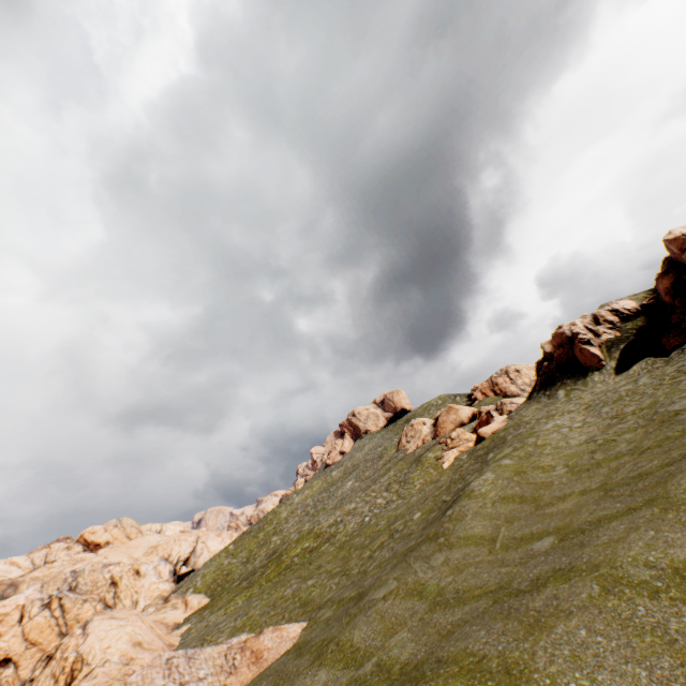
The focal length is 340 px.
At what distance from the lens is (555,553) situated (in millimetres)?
9031

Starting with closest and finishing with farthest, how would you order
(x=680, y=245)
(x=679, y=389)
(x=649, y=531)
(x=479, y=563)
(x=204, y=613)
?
(x=649, y=531) < (x=479, y=563) < (x=679, y=389) < (x=680, y=245) < (x=204, y=613)

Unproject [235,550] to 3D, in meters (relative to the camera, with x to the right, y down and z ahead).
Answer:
(-22.34, 43.01, 71.12)

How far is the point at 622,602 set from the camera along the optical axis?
18.6ft

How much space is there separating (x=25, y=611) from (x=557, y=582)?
82.1 metres

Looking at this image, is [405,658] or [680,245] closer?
[405,658]

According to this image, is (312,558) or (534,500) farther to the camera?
(312,558)

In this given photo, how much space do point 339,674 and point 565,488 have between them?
36.1 ft

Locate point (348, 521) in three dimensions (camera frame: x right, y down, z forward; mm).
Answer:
(817, 24747, 47562)

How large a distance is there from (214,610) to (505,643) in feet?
151

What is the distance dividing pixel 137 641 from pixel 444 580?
3115 cm

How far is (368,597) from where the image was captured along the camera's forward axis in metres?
13.9

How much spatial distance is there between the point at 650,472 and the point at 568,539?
4.07 meters

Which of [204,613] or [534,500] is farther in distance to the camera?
[204,613]

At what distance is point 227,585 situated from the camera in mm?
55375

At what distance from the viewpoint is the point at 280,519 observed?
2995 inches

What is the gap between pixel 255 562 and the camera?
6238 centimetres

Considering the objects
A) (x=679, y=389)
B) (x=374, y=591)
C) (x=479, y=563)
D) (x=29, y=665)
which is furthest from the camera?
(x=29, y=665)

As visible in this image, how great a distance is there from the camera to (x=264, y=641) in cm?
1672

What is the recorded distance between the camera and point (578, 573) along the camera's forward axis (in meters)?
7.04

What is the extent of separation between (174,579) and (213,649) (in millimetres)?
73124

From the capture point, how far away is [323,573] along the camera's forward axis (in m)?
27.3

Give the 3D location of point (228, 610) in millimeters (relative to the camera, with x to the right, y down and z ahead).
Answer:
(-11981, 28069, 36000)
